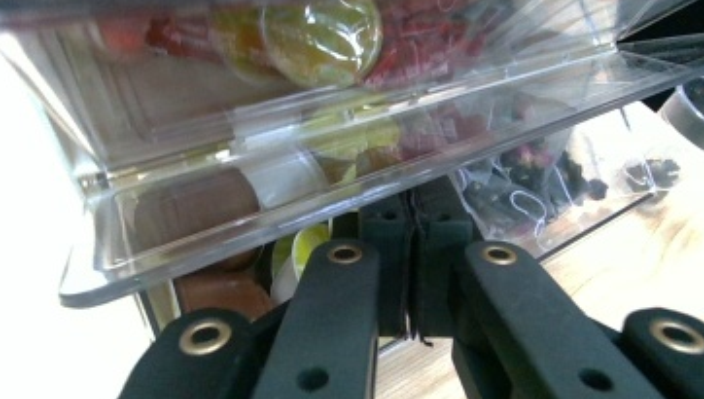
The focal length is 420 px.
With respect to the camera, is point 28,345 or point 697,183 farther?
point 697,183

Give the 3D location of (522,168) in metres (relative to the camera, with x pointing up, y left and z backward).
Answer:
(0.018, -0.100, -0.243)

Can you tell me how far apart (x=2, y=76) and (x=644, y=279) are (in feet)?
1.563

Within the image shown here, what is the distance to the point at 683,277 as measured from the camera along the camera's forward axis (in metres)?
0.298

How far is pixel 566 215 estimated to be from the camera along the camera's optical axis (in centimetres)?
23.5

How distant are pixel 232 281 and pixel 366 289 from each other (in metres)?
0.102

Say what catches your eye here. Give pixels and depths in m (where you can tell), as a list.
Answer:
- capsules (321, 37)
- tea bags (529, 183): 0.240 m

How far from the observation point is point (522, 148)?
24.5 centimetres

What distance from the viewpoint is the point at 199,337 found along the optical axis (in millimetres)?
63

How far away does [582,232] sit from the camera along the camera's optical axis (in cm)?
20.8

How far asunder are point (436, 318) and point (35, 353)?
0.216 m

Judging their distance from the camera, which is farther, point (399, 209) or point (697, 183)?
point (697, 183)

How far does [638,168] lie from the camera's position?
0.775ft

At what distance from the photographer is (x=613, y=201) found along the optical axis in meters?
0.234

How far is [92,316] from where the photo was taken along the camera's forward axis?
0.222 metres

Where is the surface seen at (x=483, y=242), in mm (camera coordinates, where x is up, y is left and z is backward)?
(-8, -25, -80)

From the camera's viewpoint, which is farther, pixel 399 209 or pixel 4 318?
pixel 4 318

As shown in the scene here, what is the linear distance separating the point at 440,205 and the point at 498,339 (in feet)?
0.116
